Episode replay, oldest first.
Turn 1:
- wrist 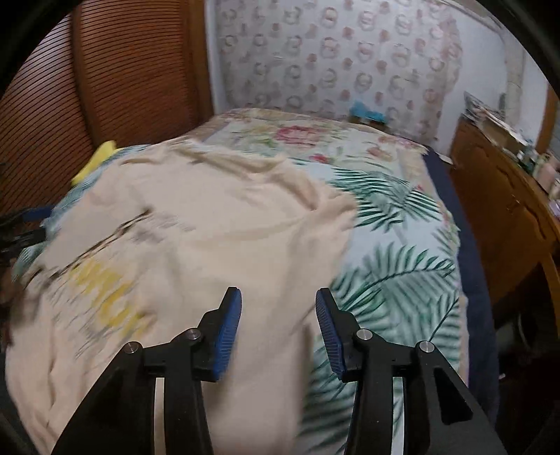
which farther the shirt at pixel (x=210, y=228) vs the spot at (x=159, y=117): the spot at (x=159, y=117)
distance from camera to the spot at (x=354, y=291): 17 centimetres
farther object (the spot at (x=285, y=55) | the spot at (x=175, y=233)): the spot at (x=285, y=55)
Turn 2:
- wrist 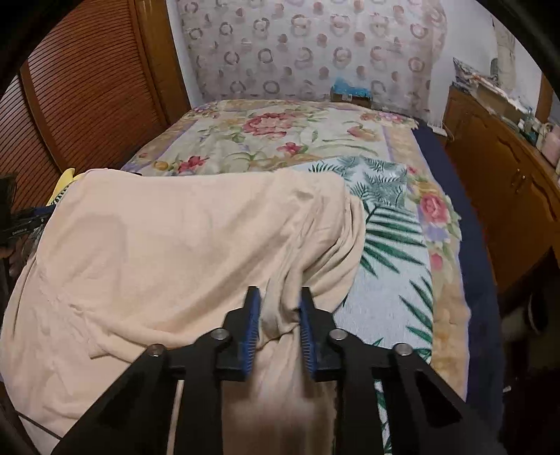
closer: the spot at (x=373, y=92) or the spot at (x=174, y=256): the spot at (x=174, y=256)
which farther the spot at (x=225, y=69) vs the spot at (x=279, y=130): the spot at (x=225, y=69)
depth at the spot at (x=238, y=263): 15 centimetres
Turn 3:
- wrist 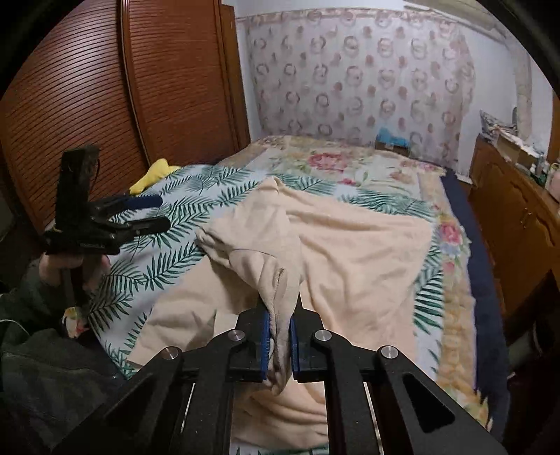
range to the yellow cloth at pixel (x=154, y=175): 71 centimetres
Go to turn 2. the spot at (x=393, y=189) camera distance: 60 centimetres
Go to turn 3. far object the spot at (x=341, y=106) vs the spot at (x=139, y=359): the spot at (x=341, y=106)
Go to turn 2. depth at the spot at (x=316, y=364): 7 centimetres
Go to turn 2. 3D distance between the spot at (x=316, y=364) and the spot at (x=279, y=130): 101 centimetres
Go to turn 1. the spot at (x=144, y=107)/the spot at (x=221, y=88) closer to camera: the spot at (x=144, y=107)
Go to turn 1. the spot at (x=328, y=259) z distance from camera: 19 centimetres
